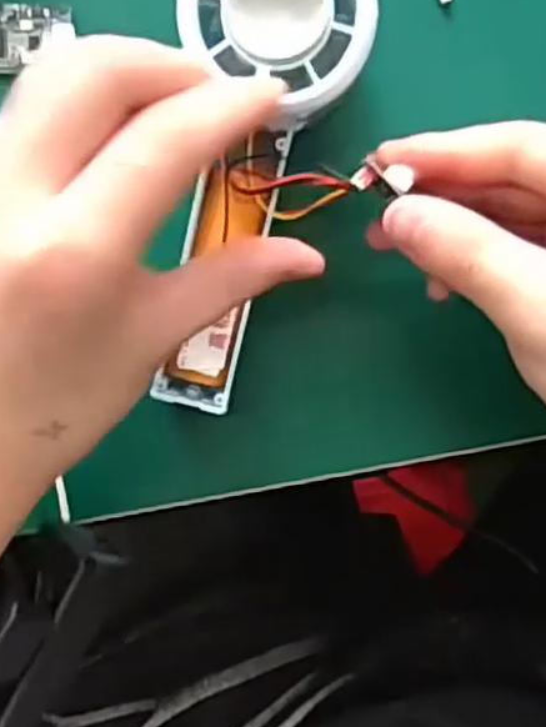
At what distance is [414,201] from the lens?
249mm

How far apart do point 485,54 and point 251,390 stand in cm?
14.5

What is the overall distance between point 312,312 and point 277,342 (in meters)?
0.016

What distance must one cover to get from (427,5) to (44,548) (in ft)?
0.748

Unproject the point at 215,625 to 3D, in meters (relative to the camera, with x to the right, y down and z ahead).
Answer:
(-0.025, 0.116, 0.371)

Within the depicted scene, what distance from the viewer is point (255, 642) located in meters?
0.371

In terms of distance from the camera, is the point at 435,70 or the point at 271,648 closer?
the point at 435,70

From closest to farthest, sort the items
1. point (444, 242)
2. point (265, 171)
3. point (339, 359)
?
point (444, 242)
point (265, 171)
point (339, 359)

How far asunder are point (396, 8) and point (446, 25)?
0.019 metres

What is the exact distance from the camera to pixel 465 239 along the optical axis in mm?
243

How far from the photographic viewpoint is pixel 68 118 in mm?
203

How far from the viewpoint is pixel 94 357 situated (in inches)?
8.73

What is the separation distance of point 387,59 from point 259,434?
0.464 ft

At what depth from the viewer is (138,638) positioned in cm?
36.3

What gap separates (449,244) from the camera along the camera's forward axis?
0.799 ft

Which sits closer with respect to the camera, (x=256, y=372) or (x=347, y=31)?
(x=347, y=31)

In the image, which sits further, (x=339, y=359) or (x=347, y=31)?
(x=339, y=359)

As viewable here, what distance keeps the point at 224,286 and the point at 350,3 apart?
0.302 ft

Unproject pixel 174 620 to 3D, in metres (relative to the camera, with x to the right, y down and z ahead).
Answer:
(-0.043, 0.113, 0.368)

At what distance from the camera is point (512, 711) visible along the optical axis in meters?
0.345

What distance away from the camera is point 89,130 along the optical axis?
0.206m

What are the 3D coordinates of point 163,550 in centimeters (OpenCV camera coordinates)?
(-4.9, 8.3, 37.4)

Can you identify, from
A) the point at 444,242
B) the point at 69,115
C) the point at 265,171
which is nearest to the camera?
the point at 69,115
